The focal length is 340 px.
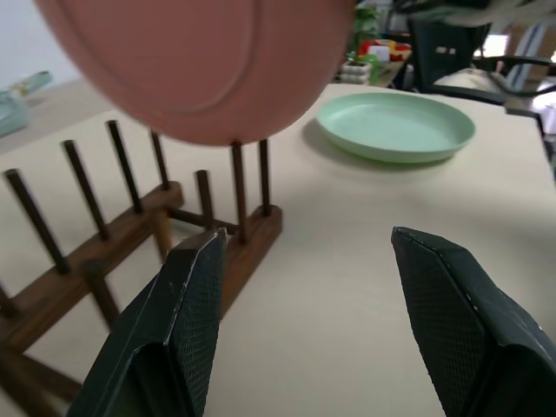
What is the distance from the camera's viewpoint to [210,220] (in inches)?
8.19

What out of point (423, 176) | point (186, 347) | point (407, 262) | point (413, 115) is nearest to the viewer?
point (186, 347)

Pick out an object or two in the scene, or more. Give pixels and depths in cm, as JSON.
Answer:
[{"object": "pale mint green plate", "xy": [399, 126], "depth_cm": 46.2}]

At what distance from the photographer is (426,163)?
1.255ft

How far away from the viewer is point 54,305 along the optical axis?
0.698ft

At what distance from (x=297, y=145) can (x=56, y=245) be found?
0.278m

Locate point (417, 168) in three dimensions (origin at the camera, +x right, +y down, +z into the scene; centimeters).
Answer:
(15.3, -4.6, 37.6)

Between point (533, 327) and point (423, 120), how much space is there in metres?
0.473

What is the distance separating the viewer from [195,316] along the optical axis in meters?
0.072

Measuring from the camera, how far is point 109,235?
0.258 metres

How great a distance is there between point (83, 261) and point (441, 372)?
0.239 metres

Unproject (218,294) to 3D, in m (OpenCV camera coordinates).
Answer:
(-0.016, 0.023, 0.093)

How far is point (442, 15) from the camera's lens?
17.0cm

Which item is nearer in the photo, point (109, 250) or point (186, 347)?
point (186, 347)

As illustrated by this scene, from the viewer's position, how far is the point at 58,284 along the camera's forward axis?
8.69 inches

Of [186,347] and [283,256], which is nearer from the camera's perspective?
[186,347]

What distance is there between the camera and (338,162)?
385 mm

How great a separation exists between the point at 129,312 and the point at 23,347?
0.611 ft
